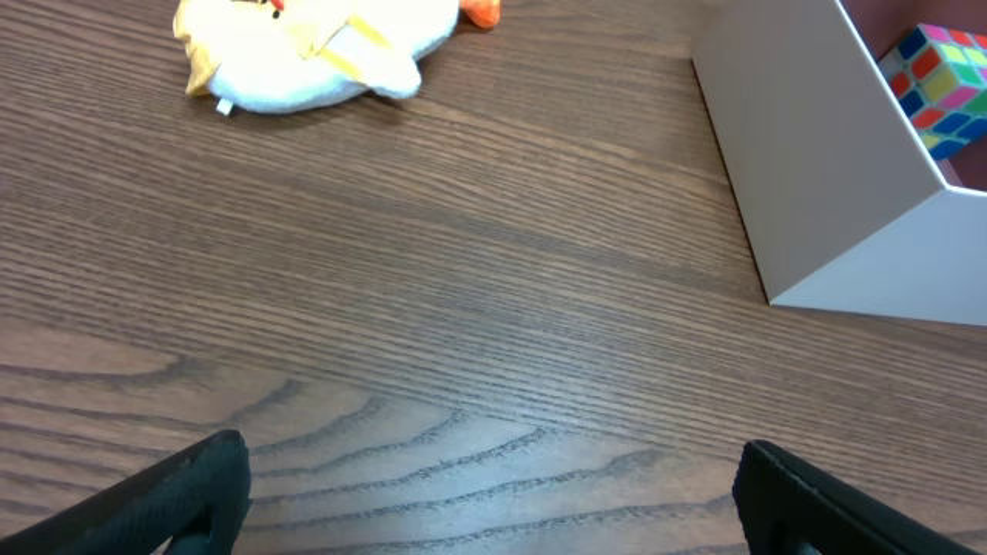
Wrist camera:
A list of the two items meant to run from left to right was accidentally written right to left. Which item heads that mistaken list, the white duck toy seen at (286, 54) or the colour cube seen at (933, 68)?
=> The colour cube
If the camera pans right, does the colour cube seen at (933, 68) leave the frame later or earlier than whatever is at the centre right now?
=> Later
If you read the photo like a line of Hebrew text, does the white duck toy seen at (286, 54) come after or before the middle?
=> After
